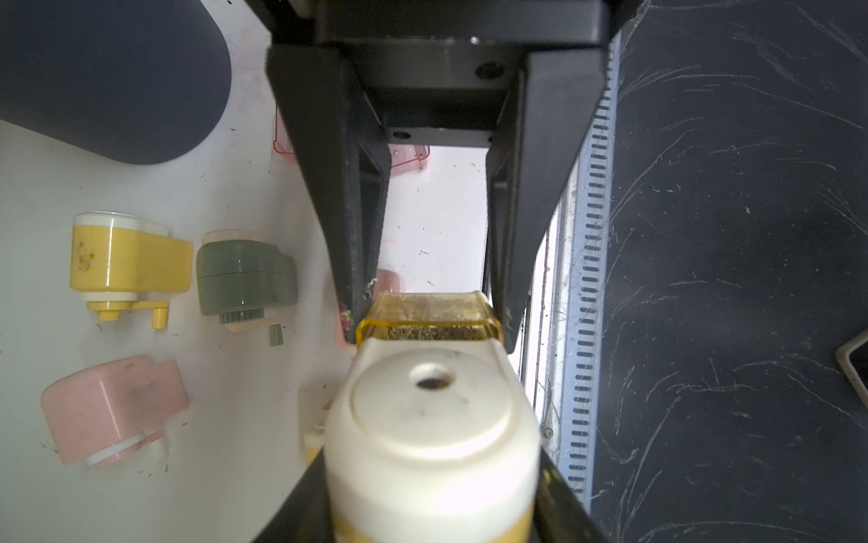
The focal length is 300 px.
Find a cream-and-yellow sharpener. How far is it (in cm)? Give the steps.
Pixel: (131, 261)
Endpoints: (123, 310), (137, 217)
Apparent size = √((137 − 123)² + (310 − 217)²) = 94 px
Physical size ≈ 7.7 cm
Depth = focal length × physical size / apparent size = 300 × 7.7 / 94 = 24.6 cm
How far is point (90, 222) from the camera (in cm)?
24.4
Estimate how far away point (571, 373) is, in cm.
32.5
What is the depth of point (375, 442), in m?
0.057
